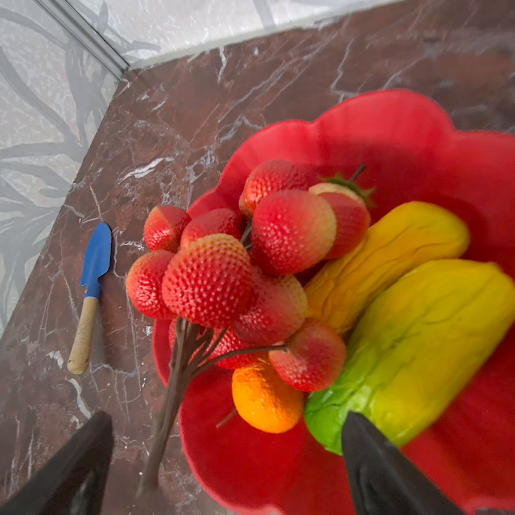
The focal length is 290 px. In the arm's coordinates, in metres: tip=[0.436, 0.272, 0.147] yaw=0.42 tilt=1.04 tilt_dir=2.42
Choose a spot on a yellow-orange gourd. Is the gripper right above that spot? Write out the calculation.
Yellow-orange gourd: pixel (389, 254)
Spot straight below the gripper: (317, 415)
Offset right in the image: about 0.055 m
Offset up in the image: about 0.076 m
Image right, in the arm's axes = (cos(yaw), sin(yaw)) = (cos(0.42), sin(0.42)) = (0.913, 0.408)
Image up, in the arm's axes = (-sin(yaw), cos(yaw)) = (-0.408, 0.913)
Move = offset right * image right + offset up * image up = 0.055 * (0.913, 0.408) + 0.076 * (-0.408, 0.913) = (0.019, 0.092) m
Goal = tip + move = (0.436, 0.272) + (0.019, 0.092) = (0.455, 0.364) m
Distance to move = sqrt(0.019^2 + 0.092^2) = 0.094 m
Lined up (within 0.02 m)? 0.094 >= 0.02, so no
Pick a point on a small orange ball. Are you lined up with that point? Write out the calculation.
Small orange ball: pixel (264, 401)
Spot straight below the gripper: (317, 415)
Offset right in the image: about -0.026 m
Offset up in the image: about 0.006 m
Image right, in the arm's axes = (cos(yaw), sin(yaw)) = (cos(0.42), sin(0.42)) = (0.913, 0.408)
Image up, in the arm's axes = (-sin(yaw), cos(yaw)) = (-0.408, 0.913)
Move = offset right * image right + offset up * image up = -0.026 * (0.913, 0.408) + 0.006 * (-0.408, 0.913) = (-0.026, -0.005) m
Goal = tip + move = (0.436, 0.272) + (-0.026, -0.005) = (0.410, 0.267) m
Distance to move = sqrt((-0.026)^2 + (-0.005)^2) = 0.026 m
Lined up (within 0.02 m)? 0.026 >= 0.02, so no
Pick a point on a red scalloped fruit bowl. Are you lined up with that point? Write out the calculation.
Red scalloped fruit bowl: pixel (491, 178)
Spot straight below the gripper: (317, 415)
Offset right in the image: about 0.107 m
Offset up in the image: about 0.102 m
Image right, in the arm's axes = (cos(yaw), sin(yaw)) = (cos(0.42), sin(0.42)) = (0.913, 0.408)
Image up, in the arm's axes = (-sin(yaw), cos(yaw)) = (-0.408, 0.913)
Move = offset right * image right + offset up * image up = 0.107 * (0.913, 0.408) + 0.102 * (-0.408, 0.913) = (0.056, 0.137) m
Goal = tip + move = (0.436, 0.272) + (0.056, 0.137) = (0.492, 0.409) m
Distance to move = sqrt(0.056^2 + 0.137^2) = 0.148 m
Lined up (within 0.02 m)? 0.148 >= 0.02, so no
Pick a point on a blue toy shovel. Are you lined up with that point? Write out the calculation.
Blue toy shovel: pixel (94, 263)
Spot straight below the gripper: (317, 415)
Offset right in the image: about -0.307 m
Offset up in the image: about 0.178 m
Image right, in the arm's axes = (cos(yaw), sin(yaw)) = (cos(0.42), sin(0.42)) = (0.913, 0.408)
Image up, in the arm's axes = (-sin(yaw), cos(yaw)) = (-0.408, 0.913)
Move = offset right * image right + offset up * image up = -0.307 * (0.913, 0.408) + 0.178 * (-0.408, 0.913) = (-0.353, 0.037) m
Goal = tip + move = (0.436, 0.272) + (-0.353, 0.037) = (0.083, 0.309) m
Distance to move = sqrt((-0.353)^2 + 0.037^2) = 0.355 m
Lined up (within 0.02 m)? 0.355 >= 0.02, so no
